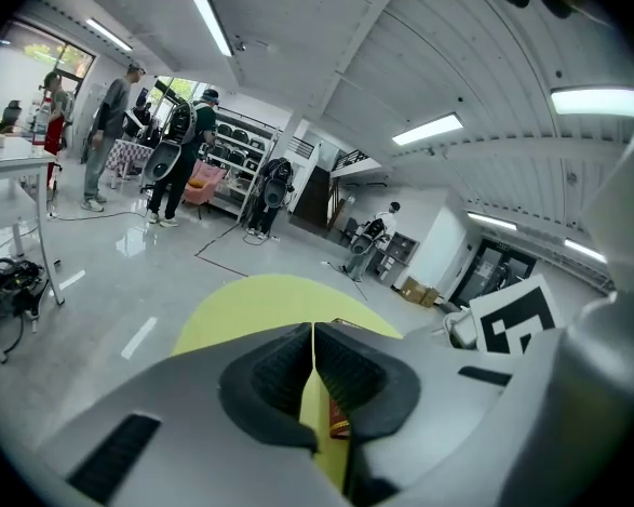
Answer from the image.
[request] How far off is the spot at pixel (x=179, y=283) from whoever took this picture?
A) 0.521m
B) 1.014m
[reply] B
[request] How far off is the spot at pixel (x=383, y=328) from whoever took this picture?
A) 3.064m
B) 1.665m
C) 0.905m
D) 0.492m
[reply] D
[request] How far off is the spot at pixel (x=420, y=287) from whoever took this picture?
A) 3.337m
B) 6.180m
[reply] A
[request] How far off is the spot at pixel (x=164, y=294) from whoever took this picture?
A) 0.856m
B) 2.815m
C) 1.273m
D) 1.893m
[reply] A
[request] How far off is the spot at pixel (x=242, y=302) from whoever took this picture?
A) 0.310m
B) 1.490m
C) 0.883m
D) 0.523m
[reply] A
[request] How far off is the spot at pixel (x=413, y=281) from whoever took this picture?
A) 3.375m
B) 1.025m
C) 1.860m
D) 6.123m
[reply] A
